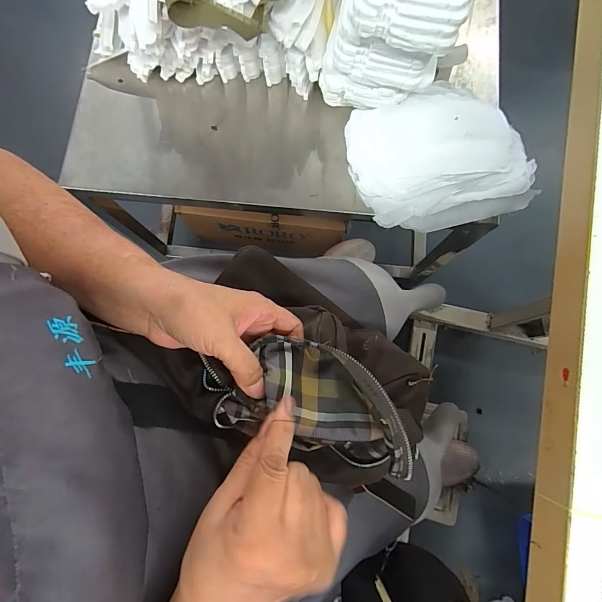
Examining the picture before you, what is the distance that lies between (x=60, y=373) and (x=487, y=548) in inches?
41.89

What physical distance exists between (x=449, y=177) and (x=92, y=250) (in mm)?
476

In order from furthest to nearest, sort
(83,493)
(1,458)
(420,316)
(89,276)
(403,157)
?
(420,316) > (403,157) > (89,276) > (83,493) > (1,458)

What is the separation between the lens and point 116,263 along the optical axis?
0.824 ft

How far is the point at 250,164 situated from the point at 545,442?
526 mm

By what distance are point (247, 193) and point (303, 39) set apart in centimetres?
22.4

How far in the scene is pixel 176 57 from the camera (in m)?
0.543

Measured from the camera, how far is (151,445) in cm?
25.1

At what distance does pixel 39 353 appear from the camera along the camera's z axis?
180mm

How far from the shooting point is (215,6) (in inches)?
17.38

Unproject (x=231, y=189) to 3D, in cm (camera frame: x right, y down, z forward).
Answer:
(-10.9, -17.6, 55.1)

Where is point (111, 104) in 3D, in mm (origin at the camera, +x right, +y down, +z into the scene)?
(-319, -329, 586)

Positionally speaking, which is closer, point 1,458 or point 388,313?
point 1,458

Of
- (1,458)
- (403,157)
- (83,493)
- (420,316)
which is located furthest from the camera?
(420,316)

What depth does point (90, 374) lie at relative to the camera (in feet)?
0.650

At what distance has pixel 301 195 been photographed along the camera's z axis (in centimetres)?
55.5

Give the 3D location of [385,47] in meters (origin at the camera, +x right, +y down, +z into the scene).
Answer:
(0.109, -0.326, 0.447)

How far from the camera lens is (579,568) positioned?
0.705 ft

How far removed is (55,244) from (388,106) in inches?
19.53

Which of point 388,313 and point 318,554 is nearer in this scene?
point 318,554

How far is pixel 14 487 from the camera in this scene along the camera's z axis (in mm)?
150

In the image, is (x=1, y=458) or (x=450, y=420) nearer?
(x=1, y=458)

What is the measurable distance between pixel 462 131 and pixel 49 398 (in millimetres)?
600
